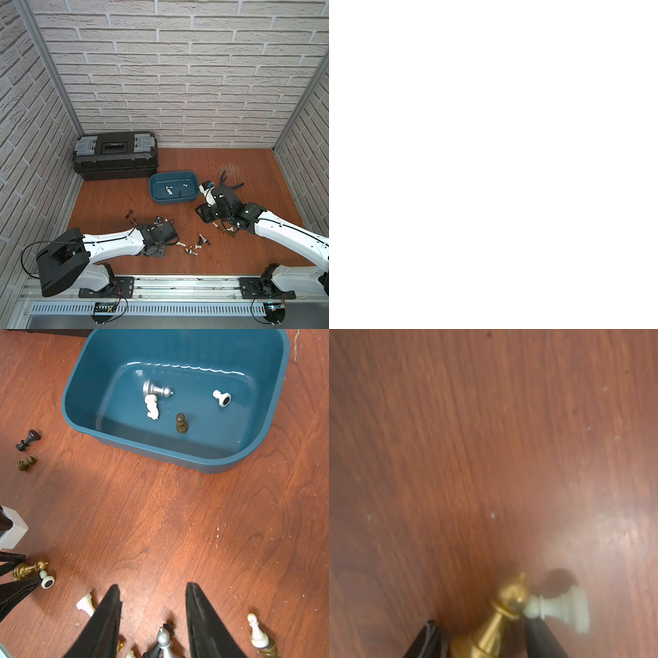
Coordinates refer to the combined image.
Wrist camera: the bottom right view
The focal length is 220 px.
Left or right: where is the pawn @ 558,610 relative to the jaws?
Right
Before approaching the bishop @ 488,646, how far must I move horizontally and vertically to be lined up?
0.1 cm right / 0.3 cm down
